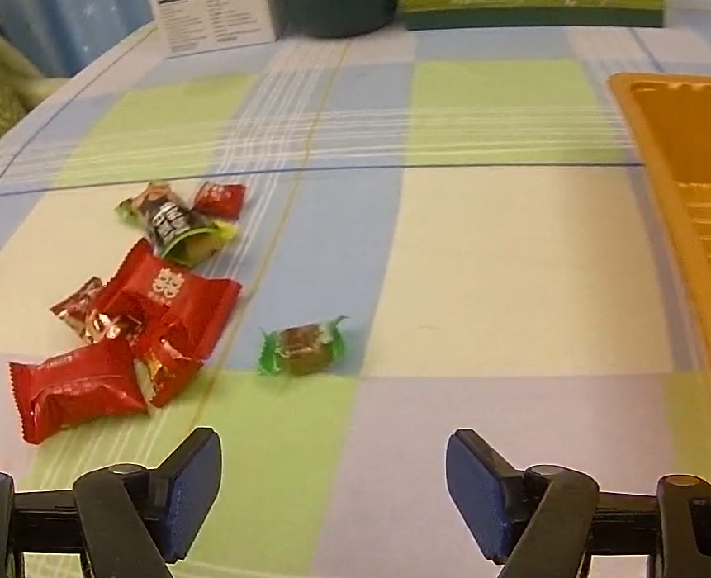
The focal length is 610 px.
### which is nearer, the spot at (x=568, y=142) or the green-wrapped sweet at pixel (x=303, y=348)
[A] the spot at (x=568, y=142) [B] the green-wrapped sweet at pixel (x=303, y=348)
[B] the green-wrapped sweet at pixel (x=303, y=348)

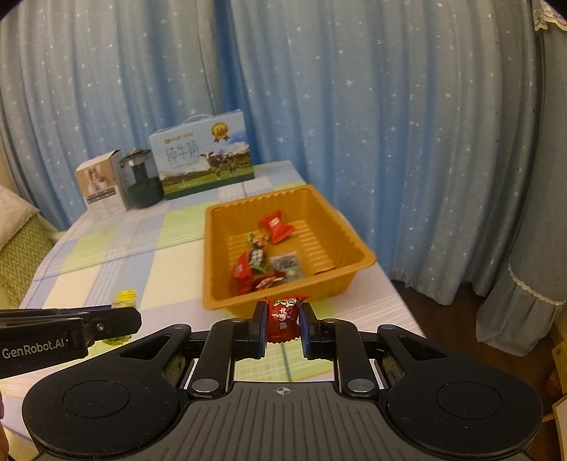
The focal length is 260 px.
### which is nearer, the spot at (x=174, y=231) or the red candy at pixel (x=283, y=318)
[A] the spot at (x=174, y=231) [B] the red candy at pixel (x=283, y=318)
[B] the red candy at pixel (x=283, y=318)

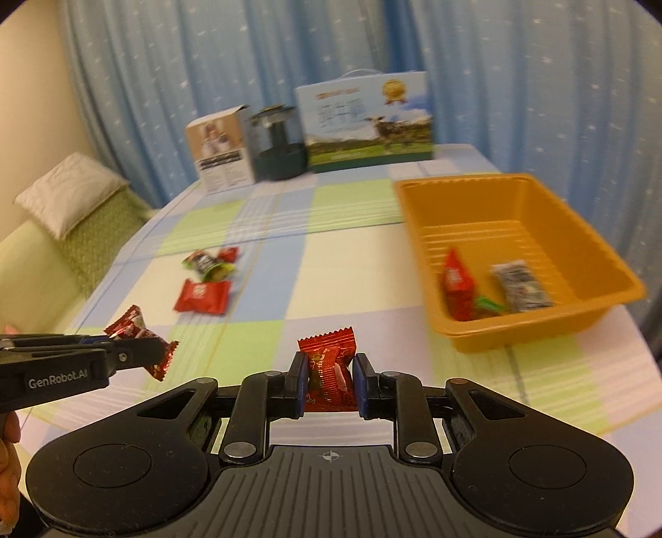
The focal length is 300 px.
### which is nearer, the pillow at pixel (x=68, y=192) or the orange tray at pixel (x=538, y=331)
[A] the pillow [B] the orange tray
[B] the orange tray

